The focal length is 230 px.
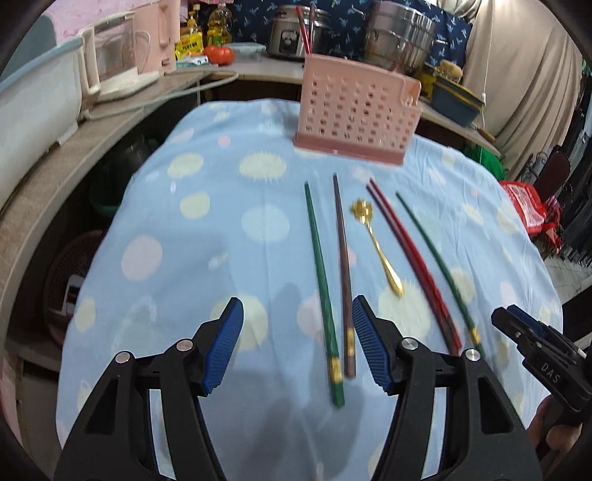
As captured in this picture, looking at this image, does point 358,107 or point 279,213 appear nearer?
point 279,213

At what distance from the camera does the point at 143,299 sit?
15.8 cm

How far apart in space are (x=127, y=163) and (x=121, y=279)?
0.407 metres

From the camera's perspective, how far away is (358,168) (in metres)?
0.310

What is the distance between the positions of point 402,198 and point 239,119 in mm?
289

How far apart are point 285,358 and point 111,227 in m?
0.235

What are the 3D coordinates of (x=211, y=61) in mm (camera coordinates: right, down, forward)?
(-278, -585, 535)

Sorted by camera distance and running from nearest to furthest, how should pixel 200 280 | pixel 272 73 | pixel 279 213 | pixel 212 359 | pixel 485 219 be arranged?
pixel 212 359 < pixel 200 280 < pixel 279 213 < pixel 485 219 < pixel 272 73

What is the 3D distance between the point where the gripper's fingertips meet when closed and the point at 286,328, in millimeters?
51

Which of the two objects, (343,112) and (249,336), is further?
(343,112)

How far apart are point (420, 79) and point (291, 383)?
3.825 feet

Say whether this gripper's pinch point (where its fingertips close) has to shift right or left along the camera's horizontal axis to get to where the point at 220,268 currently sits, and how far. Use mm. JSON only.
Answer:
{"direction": "left", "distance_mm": 66}

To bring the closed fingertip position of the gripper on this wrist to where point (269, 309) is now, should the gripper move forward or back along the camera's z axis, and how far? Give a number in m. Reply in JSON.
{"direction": "forward", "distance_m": 0.045}

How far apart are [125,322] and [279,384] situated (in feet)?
0.444

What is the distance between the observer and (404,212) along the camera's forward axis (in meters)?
0.267

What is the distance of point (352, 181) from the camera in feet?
0.947

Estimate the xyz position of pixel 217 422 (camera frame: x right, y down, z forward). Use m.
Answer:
(-0.055, 0.127, 0.113)

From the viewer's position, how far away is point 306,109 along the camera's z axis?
0.929 feet

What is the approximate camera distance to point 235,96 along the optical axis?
63.6 cm

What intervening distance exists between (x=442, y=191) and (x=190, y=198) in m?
0.371

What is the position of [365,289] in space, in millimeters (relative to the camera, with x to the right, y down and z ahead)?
(62, 44, 196)

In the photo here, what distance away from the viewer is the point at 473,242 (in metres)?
0.253

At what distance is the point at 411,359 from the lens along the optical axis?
2.54 inches

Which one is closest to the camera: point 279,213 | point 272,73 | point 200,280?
point 200,280

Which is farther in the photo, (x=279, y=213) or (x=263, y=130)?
(x=263, y=130)

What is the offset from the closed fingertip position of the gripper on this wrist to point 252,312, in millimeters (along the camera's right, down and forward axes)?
(-34, 22, 41)

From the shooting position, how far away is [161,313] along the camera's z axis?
15.4cm
